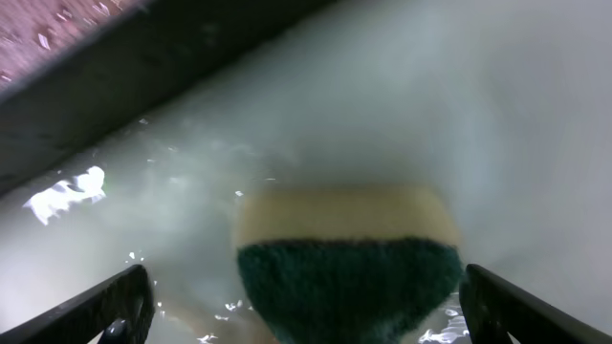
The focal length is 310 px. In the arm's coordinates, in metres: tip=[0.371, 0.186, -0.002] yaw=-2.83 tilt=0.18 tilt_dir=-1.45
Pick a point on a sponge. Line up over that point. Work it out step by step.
Sponge: at (349, 263)
Going straight down, the gripper lands at: (303, 282)
Error right in the picture ≈ 0.010 m
Error up in the picture ≈ 0.020 m
Picture right, in the arm's axes = (cos(yaw), sin(yaw)) = (cos(-2.83), sin(-2.83)) = (-0.952, -0.307)
Picture up, in the arm's axes = (-sin(yaw), cos(yaw)) = (0.307, -0.952)
Move = error right × picture right + error up × picture up = 0.010 × (-0.952, -0.307) + 0.020 × (0.307, -0.952) = (-0.003, -0.022) m
New position = tip + move = (0.371, 0.186) + (-0.003, -0.022) = (0.368, 0.164) m
Distance to move = √((-0.003)² + (-0.022)²) = 0.022 m
Lined up to begin with (within 0.02 m)? 0.022 ≥ 0.02, so no
